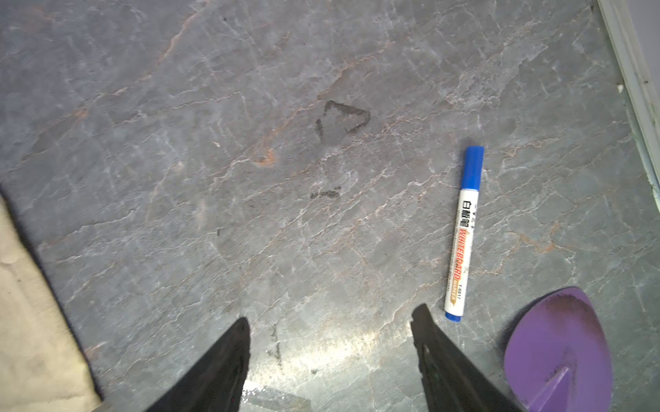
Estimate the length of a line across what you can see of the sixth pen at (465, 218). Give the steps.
True size ~ 13.6 cm
Opposite edges: (452, 320), (475, 146)
Size in the image = sqrt((475 - 452)**2 + (320 - 146)**2) = 176 px
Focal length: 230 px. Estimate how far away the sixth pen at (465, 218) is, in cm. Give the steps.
Depth = focal length * true size / size in the image = 230 * 13.6 / 176 = 17.8 cm
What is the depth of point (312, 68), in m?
0.207
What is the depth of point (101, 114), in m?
0.214
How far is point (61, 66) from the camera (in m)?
0.216
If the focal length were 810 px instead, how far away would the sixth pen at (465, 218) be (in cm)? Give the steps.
Depth = focal length * true size / size in the image = 810 * 13.6 / 176 = 62.6 cm
